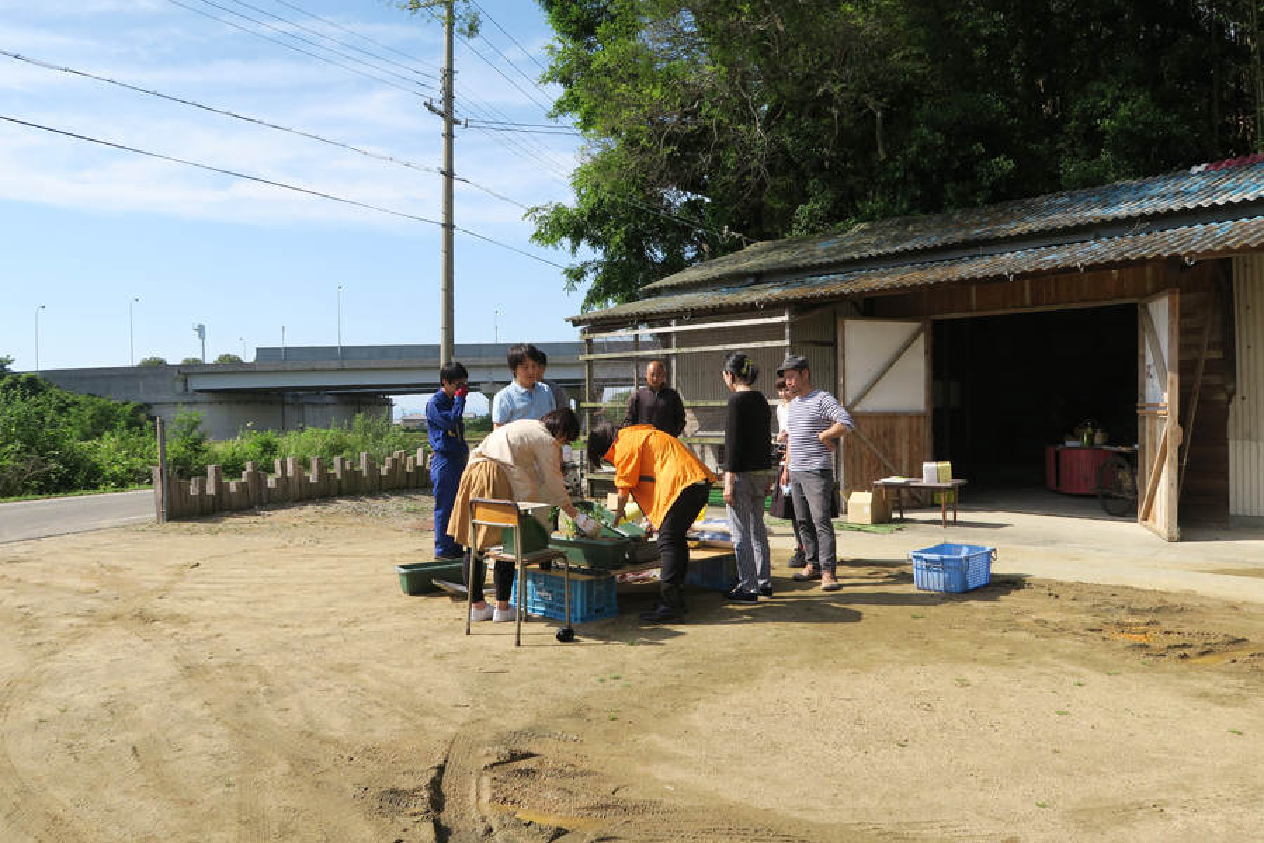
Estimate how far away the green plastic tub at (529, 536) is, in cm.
536.7
